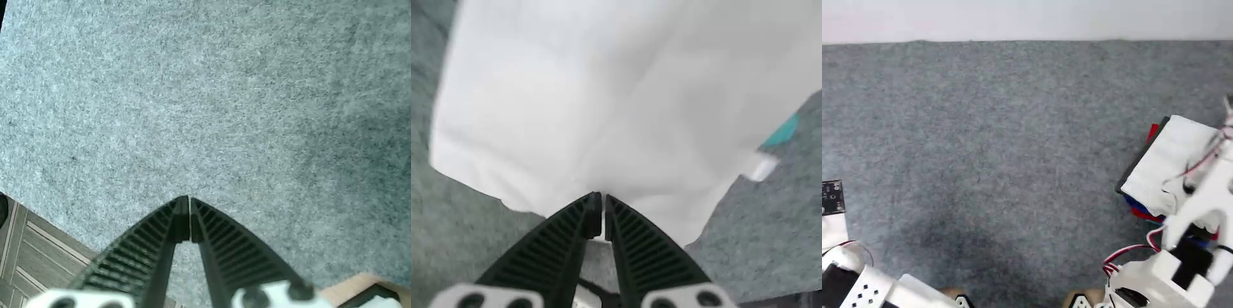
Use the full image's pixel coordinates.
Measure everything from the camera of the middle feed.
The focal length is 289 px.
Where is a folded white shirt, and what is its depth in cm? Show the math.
Pixel: (603, 97)
Endpoints: (431, 123), (781, 123)
Span in the image = 781 − 431 = 350 px
Physical span ≈ 25.0 cm
Depth = focal length × physical span ÷ span in the image = 289 × 25.0 ÷ 350 = 20.6 cm
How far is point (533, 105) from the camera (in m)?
0.206
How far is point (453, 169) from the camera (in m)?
0.227
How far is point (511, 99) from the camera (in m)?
0.205
